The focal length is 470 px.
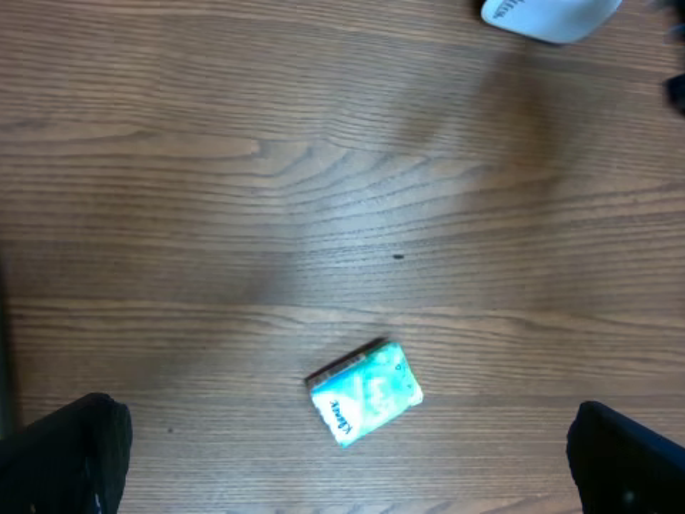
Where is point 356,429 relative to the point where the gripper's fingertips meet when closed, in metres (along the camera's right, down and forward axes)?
(0.010, 0.093, 0.246)

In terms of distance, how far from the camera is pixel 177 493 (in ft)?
1.150

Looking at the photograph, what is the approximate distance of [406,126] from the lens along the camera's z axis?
365 mm

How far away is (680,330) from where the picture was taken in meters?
0.419

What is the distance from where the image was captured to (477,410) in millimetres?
388

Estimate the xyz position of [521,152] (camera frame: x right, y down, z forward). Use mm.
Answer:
(148, -87, 383)

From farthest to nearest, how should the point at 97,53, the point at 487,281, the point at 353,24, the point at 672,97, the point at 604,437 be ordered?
the point at 487,281 → the point at 353,24 → the point at 97,53 → the point at 672,97 → the point at 604,437

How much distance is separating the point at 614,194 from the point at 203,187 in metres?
0.344

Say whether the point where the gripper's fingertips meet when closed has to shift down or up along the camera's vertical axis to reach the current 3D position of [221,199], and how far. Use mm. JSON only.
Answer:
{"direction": "up", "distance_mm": 77}

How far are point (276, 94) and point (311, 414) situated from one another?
0.247 meters

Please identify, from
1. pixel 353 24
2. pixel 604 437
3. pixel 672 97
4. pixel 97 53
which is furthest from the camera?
pixel 353 24

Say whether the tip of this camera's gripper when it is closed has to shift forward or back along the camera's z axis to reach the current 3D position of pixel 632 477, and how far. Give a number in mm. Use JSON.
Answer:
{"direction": "back", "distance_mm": 20}

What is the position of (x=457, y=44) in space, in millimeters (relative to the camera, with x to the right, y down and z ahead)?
(92, -169, 368)

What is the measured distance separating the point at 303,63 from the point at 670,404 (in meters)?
0.442

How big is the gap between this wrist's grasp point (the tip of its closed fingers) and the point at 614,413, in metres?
0.052

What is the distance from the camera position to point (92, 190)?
0.328 meters

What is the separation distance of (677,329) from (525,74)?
269 millimetres

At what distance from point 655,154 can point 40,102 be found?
49.4 cm

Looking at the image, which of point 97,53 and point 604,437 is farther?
point 97,53

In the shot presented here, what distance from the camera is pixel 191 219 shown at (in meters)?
0.341

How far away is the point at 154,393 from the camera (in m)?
0.344

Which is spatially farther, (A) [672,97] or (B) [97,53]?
(B) [97,53]

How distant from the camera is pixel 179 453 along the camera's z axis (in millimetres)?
349

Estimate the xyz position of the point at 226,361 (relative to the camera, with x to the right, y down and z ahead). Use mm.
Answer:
(-88, 79, 351)

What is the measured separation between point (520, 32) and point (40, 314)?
1.385 ft

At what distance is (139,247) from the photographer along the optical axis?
0.336 meters

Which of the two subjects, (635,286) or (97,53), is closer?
(97,53)
